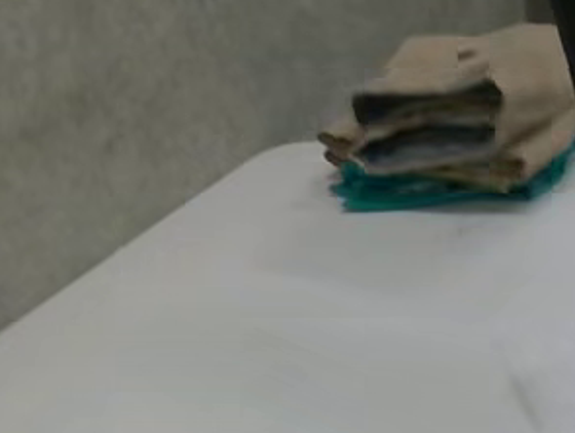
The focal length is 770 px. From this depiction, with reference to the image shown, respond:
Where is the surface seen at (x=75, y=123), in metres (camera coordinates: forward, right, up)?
(0.789, -0.224, 0.097)

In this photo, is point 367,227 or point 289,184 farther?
point 289,184

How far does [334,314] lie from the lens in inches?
21.59

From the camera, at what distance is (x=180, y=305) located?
25.50 inches

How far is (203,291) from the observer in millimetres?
656

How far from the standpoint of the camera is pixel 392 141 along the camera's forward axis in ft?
2.151

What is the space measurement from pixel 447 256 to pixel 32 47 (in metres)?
0.456

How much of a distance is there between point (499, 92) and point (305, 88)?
525mm

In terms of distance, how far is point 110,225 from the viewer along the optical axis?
82.4 cm

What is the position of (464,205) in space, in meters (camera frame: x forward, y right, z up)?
(0.643, 0.146, 0.010)

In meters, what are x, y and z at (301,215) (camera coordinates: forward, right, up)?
(0.746, 0.012, 0.002)

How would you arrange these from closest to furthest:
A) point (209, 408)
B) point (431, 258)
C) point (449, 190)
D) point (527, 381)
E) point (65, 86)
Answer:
point (527, 381), point (209, 408), point (431, 258), point (449, 190), point (65, 86)

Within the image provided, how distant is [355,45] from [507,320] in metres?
0.766

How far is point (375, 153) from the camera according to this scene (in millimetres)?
664

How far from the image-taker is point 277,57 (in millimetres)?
1032

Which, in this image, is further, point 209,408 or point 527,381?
point 209,408

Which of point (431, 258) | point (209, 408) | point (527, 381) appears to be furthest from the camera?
point (431, 258)

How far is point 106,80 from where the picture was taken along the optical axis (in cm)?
81.6

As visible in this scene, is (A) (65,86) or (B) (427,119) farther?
(A) (65,86)

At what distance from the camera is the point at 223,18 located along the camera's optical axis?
3.125 feet

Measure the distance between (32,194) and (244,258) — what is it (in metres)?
0.231

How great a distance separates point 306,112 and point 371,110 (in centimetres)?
43.6

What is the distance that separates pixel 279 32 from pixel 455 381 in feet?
2.274
